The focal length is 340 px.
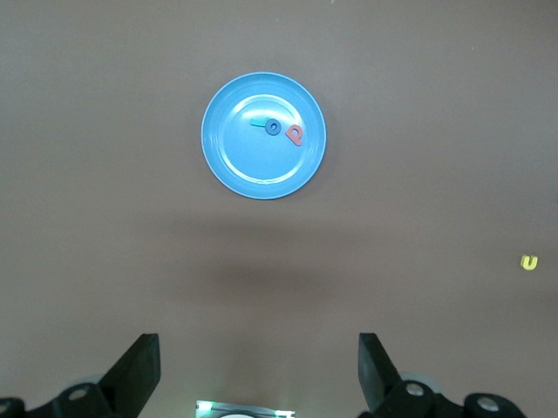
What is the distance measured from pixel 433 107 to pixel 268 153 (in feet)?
0.914

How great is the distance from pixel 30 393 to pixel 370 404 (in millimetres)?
796

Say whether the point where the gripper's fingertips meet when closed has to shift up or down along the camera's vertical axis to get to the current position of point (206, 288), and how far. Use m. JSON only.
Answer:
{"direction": "down", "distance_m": 0.075}

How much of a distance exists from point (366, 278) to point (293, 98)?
33.4cm

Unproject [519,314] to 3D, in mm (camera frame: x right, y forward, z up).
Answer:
(438, 617, -188)

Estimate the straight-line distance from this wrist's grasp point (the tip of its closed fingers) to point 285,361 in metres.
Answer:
0.523

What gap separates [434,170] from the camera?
22.29 inches

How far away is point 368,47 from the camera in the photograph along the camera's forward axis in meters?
0.529

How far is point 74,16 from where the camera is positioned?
0.523m

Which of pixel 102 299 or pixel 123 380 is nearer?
pixel 123 380

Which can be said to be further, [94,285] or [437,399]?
[94,285]

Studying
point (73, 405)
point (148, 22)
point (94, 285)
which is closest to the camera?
point (73, 405)

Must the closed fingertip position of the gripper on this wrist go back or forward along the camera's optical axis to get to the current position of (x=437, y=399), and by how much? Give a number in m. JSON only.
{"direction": "back", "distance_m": 0.064}

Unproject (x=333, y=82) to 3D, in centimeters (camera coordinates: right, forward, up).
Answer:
(8.3, 54.0, 20.9)

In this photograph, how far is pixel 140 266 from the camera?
0.603 metres

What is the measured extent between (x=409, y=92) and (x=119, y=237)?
549mm

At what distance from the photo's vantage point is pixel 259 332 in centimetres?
62.6

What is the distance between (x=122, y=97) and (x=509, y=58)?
0.623 meters

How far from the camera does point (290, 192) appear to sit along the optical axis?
1.828 ft

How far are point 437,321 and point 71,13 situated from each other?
2.644ft

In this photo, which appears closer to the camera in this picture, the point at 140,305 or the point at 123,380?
the point at 123,380

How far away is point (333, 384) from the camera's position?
647 mm

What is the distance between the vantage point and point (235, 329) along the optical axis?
0.625 m

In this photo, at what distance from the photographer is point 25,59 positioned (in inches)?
21.10

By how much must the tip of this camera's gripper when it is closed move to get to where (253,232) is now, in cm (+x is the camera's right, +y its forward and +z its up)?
(-3.9, 42.5, 2.9)

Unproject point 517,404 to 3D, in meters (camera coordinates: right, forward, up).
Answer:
(0.459, 0.654, -0.374)

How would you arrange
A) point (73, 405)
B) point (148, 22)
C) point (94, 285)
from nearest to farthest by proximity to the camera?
point (73, 405) → point (148, 22) → point (94, 285)
